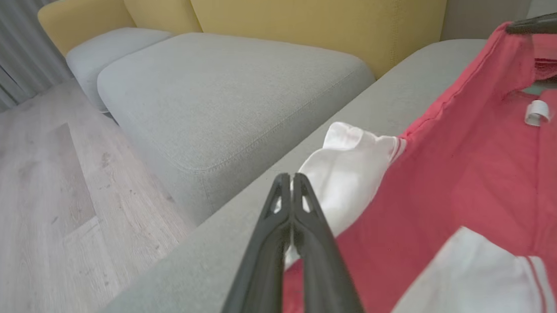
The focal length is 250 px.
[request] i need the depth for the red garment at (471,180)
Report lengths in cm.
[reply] Close to 23.5 cm.
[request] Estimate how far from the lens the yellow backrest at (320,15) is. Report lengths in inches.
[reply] It's roughly 28.2 in from the lens.
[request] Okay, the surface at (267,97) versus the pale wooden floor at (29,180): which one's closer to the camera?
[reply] The surface at (267,97) is nearer the lens.
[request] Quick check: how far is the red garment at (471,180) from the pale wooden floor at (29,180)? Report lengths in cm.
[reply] They're about 177.4 cm apart.
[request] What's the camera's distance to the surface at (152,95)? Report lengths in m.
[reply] The surface at (152,95) sits about 0.694 m away.
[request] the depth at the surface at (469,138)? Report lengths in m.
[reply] Approximately 0.270 m.
